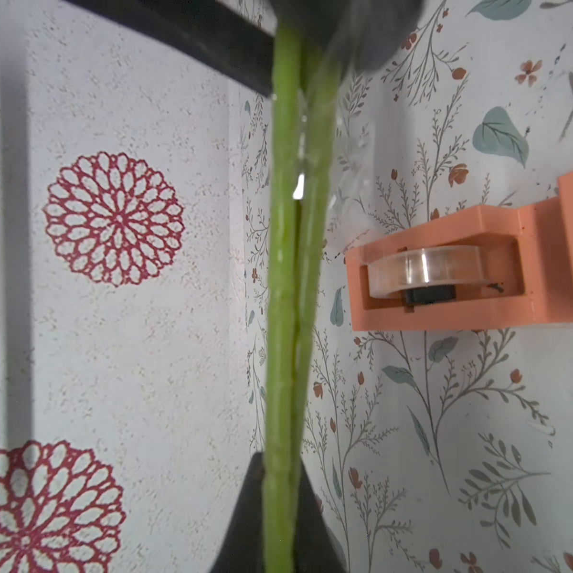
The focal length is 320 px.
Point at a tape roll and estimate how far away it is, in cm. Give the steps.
Pixel: (429, 265)
Endpoints: (368, 280), (481, 261)
Span in the image = sqrt((481 - 368)^2 + (280 - 261)^2) = 115 px
Actual span: about 4.8 cm
Depth = focal length * actual span / span in the image = 320 * 4.8 / 115 = 13.4 cm
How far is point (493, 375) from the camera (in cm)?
16.8
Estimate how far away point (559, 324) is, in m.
0.141
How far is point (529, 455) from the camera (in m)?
0.154
